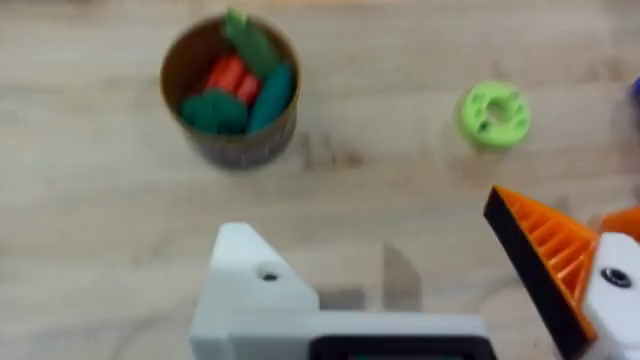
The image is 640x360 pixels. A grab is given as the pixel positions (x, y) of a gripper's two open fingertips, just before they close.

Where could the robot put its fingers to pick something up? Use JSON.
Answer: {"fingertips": [[453, 89], [496, 119]]}

